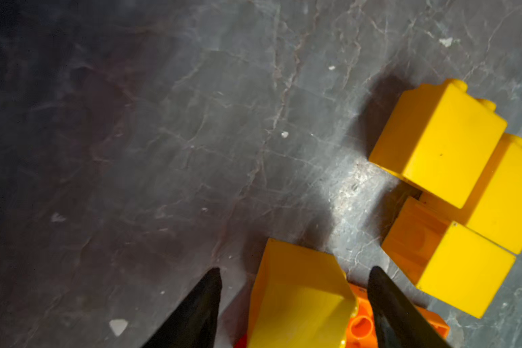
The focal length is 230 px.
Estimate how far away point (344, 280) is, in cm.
10.6
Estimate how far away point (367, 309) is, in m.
0.124
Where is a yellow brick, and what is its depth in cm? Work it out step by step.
Position in the image: (518, 182)
Endpoints: (469, 227), (520, 137)
Apparent size = √((520 - 469)² + (227 - 137)²) = 103 px
Real size ≈ 4.2 cm
Distance from the camera = focal length × real size / apparent size = 230 × 4.2 / 103 = 9.4 cm
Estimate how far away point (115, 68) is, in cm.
10.1
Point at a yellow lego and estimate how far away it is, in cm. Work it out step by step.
Position in the image: (444, 129)
Endpoints: (413, 185), (467, 86)
Apparent size = √((467 - 413)² + (185 - 86)²) = 113 px
Real size ≈ 4.4 cm
Distance from the camera = focal length × real size / apparent size = 230 × 4.4 / 113 = 9.0 cm
